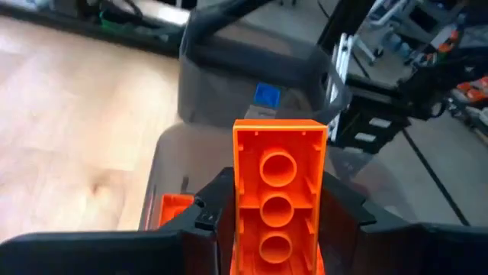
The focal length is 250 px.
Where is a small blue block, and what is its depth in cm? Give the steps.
Location: (267, 95)
Edge pixels: (256, 92), (279, 98)
Apparent span = √((279 - 256)² + (98 - 92)²) = 24 px
True span ≈ 3.3 cm
Distance = focal length · true span / apparent span = 250 · 3.3 / 24 = 34.4 cm
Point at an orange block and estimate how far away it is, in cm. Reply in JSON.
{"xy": [278, 144], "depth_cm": 8.8}
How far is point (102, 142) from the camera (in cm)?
23.5
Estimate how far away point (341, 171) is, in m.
0.311
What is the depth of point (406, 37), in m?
3.113
